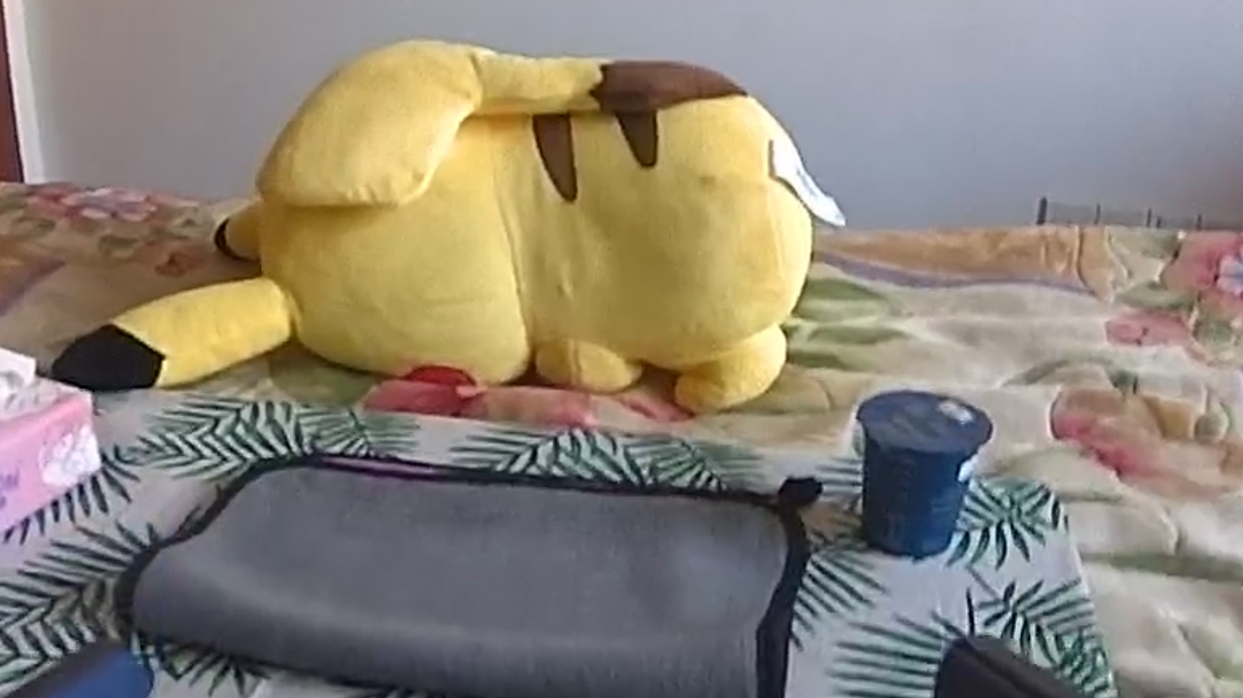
Operator: Which half of the photo would you search to find the part of the grey towel at pixel (365, 573), right or left?
Robot: left
Operator: If the picture were mirrored vertically, on which side of the dark blue cup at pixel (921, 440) would the yellow plush toy show up, left or right?
Robot: left
Operator: Discarding the one that sits lower in the picture, which of the yellow plush toy or the dark blue cup is kept?
Robot: the yellow plush toy
Operator: Numbering the items starting from the image's right edge, which gets number 1, the dark blue cup or the yellow plush toy?
Robot: the dark blue cup
